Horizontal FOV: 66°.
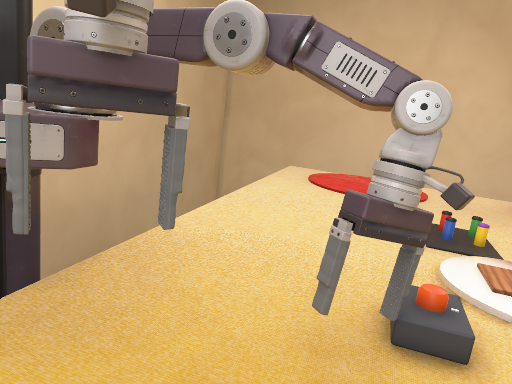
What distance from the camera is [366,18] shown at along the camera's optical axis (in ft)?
9.74

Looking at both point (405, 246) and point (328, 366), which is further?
point (405, 246)

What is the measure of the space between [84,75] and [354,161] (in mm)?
3024

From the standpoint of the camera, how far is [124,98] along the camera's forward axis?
12.56 inches

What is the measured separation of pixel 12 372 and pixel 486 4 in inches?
130.14

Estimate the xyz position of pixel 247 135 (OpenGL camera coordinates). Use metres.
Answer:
(-0.074, 0.492, -3.424)

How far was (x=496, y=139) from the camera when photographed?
283.5 cm

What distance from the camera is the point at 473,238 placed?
1.11 m

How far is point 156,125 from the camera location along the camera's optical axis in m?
2.48

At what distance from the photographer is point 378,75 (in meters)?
0.48

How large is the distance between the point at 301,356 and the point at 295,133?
9.478ft

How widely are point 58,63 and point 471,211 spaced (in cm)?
158.1

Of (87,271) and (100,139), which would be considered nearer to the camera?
(87,271)

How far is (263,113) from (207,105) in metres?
0.50

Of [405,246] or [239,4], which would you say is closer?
[239,4]

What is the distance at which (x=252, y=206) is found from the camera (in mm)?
1196

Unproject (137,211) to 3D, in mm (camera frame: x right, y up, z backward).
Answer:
(-739, -122, -2452)

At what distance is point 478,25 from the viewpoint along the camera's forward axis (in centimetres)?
275.2

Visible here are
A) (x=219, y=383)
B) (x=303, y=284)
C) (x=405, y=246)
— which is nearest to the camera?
(x=219, y=383)

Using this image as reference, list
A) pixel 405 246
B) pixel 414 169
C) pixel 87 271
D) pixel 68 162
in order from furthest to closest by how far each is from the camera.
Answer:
pixel 87 271, pixel 68 162, pixel 405 246, pixel 414 169

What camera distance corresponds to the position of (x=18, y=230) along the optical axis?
31.9 cm

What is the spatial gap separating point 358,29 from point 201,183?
1723mm

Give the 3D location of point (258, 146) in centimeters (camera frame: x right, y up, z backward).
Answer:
(2.2, 39.4, -340.9)
